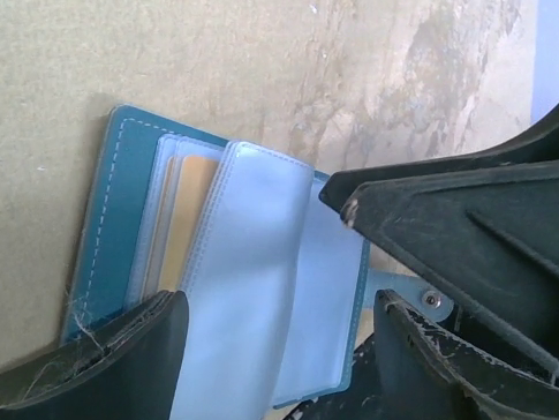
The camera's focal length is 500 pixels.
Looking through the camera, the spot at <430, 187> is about 13.9 centimeters away.
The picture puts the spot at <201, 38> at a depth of 16.3 centimeters.
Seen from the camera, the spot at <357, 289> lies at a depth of 23.8 centimeters.
